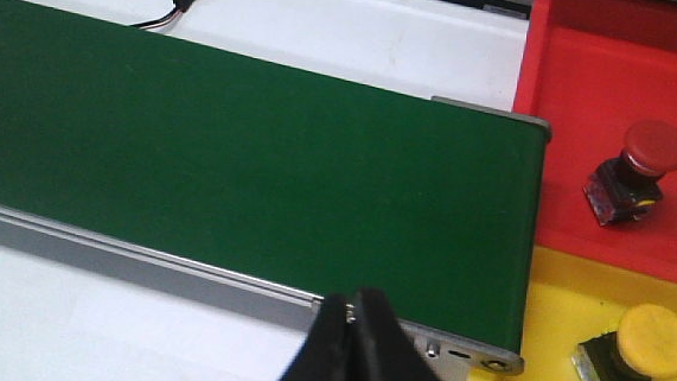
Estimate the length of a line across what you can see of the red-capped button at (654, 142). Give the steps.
True size ≈ 3.6 cm
Edge pixels: (646, 120), (665, 172)
Size in the image = √((665 - 646)² + (172 - 120)²) = 55 px
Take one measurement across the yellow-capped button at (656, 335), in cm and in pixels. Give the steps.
True size ≈ 3.6 cm
Edge pixels: (656, 305), (656, 378)
Size in the image = 378 - 305 = 73 px
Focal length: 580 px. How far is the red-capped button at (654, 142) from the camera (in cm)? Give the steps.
Depth = focal length · true size / size in the image = 580 · 3.6 / 55 = 38.0 cm
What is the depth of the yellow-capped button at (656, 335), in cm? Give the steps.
Depth = focal length · true size / size in the image = 580 · 3.6 / 73 = 28.6 cm
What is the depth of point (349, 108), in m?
0.375
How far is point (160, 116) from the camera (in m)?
0.368
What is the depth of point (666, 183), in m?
0.436
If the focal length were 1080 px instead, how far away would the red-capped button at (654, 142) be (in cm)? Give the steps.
Depth = focal length · true size / size in the image = 1080 · 3.6 / 55 = 70.7 cm
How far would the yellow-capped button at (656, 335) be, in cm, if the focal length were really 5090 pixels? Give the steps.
Depth = focal length · true size / size in the image = 5090 · 3.6 / 73 = 251.0 cm
